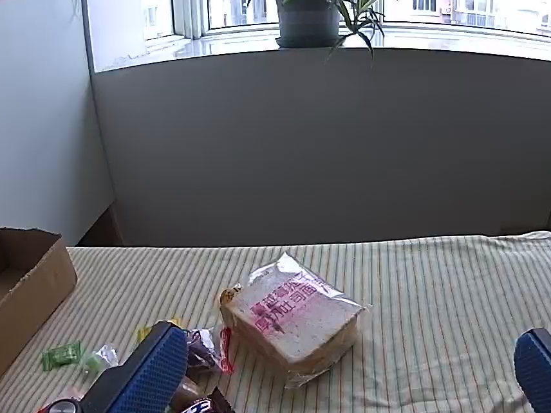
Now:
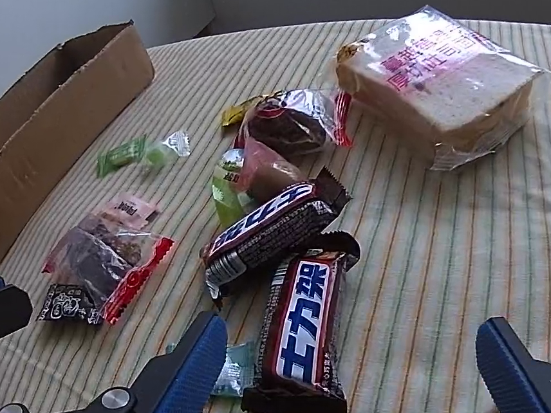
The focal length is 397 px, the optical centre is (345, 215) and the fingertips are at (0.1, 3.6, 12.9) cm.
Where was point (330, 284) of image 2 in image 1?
out of view
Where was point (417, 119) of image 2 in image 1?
[275, 353]
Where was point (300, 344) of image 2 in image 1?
out of view
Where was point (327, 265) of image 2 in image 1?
out of view
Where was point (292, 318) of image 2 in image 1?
out of view
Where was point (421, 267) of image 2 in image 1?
out of view
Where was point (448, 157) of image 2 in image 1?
[296, 379]
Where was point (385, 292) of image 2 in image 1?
out of view
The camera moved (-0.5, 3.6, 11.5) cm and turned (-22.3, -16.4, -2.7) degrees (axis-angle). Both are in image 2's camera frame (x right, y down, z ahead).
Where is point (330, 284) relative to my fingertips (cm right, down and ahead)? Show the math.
In image 1: out of view, so can't triangulate
Depth by eye ≈ 15.3 cm
Right of the camera = (x - centre x) · depth / focal length = (330 - 345) · 15.3 / 397 = -0.6 cm
Down from the camera = (y - centre y) · depth / focal length = (284 - 215) · 15.3 / 397 = 2.7 cm
From the fingertips = (right, down, depth) - fingertips = (-0.6, 2.7, 15.3) - (0.1, 3.6, 12.9) = (-0.7, -0.9, 2.4) cm
Between the fingers? no
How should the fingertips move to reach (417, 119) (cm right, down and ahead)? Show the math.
In image 1: (275, 353)
Lens distortion: too large to triangulate
Depth by eye ≈ 19.8 cm
Right of the camera ≈ 3.7 cm
Down from the camera ≈ -4.9 cm
From the fingertips = (right, down, depth) - fingertips = (3.7, -4.9, 19.8) - (0.1, 3.6, 12.9) = (3.6, -8.5, 6.9) cm
Between the fingers? no
